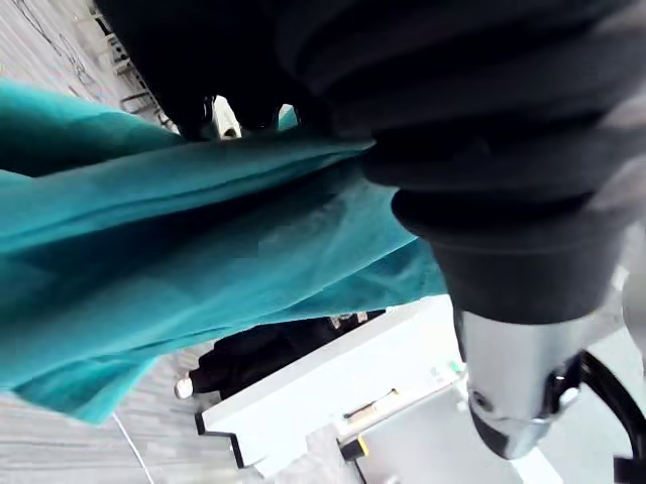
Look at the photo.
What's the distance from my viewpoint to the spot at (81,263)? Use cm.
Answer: about 8.8 cm
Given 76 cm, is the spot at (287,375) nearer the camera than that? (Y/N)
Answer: N
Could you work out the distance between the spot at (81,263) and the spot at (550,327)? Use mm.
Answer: about 133 mm
